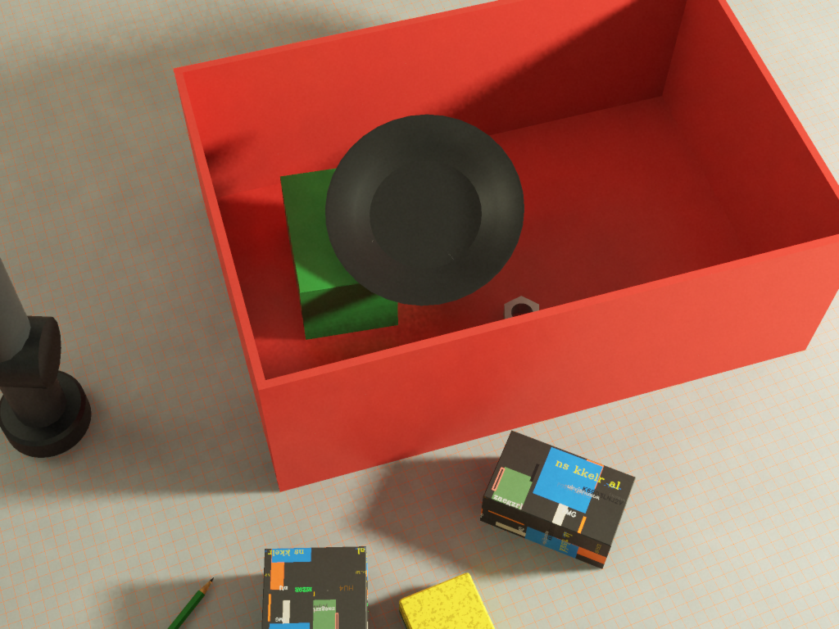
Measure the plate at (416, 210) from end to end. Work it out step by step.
Real size ≈ 20.9 cm
Opposite edges: (325, 210), (523, 210)
Size in the image = 523 − 325 = 198 px
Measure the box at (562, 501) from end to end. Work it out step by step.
Real size ≈ 13.0 cm
Opposite edges: (493, 475), (618, 523)
Size in the image = √((618 − 493)² + (523 − 475)²) = 134 px
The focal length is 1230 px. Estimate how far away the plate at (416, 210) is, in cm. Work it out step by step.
Depth = focal length × real size / size in the image = 1230 × 20.9 / 198 = 129.8 cm
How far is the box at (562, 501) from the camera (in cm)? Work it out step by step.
Depth = focal length × real size / size in the image = 1230 × 13.0 / 134 = 119.3 cm
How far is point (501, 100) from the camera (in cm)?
147.2
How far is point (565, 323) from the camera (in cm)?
114.8
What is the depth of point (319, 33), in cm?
161.5
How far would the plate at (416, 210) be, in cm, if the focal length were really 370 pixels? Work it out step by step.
Depth = focal length × real size / size in the image = 370 × 20.9 / 198 = 39.1 cm
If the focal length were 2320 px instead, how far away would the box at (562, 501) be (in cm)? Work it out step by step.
Depth = focal length × real size / size in the image = 2320 × 13.0 / 134 = 225.1 cm
